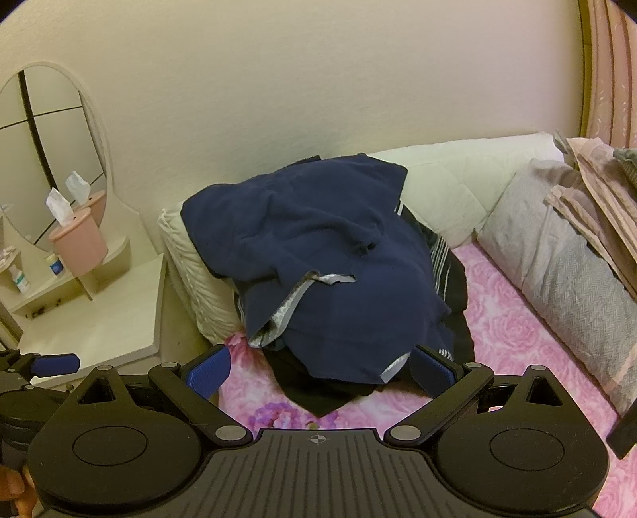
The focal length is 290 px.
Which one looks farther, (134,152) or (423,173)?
(423,173)

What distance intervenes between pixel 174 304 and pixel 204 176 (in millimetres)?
289

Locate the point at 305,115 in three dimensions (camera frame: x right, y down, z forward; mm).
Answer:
(-15, -339, 565)

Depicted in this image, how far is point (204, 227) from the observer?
17.45 inches

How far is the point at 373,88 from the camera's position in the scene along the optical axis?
1.866 ft

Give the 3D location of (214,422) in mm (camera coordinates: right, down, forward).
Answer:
(-23, 35, 60)

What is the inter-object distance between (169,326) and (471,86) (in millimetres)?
976

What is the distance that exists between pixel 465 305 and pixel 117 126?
2.575 feet

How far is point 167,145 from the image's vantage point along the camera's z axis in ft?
1.647

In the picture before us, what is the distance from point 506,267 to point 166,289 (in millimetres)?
777

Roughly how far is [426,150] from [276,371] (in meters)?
0.620

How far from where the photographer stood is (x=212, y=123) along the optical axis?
1.679 feet

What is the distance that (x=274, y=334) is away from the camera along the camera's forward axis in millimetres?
337

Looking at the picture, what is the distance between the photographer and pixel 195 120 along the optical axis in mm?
495

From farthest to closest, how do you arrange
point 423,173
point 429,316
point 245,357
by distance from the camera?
point 423,173 → point 245,357 → point 429,316

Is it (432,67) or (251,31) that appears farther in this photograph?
(432,67)

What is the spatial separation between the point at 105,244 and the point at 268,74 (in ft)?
1.649

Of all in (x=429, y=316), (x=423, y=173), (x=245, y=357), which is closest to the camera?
(x=429, y=316)

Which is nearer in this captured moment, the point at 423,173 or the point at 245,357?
the point at 245,357

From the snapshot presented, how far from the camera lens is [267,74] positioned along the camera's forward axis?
489 mm

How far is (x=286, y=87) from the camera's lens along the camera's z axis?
1.699 ft

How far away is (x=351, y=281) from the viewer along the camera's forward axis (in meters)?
0.348

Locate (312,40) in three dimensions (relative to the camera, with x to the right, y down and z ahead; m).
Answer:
(-0.001, -0.484, 0.470)
